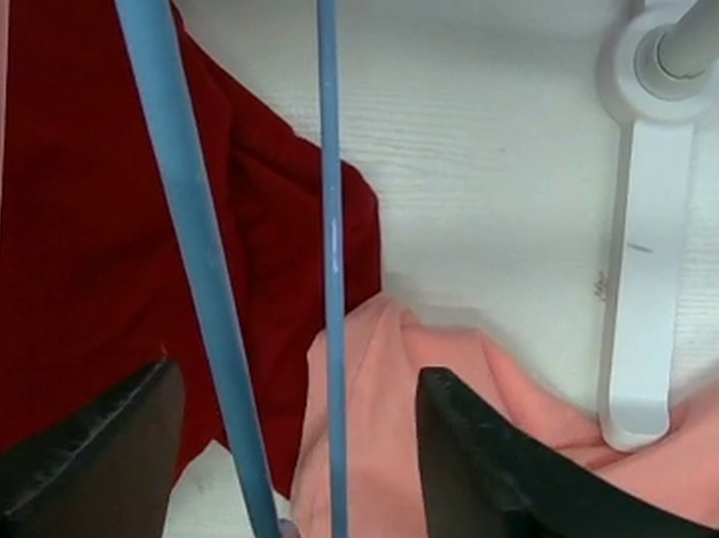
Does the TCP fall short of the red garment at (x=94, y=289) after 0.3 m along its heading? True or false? false
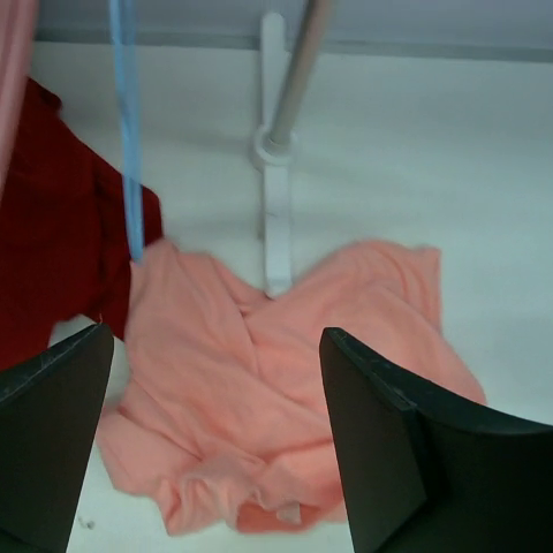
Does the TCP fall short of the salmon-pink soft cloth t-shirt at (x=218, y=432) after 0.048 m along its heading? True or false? true
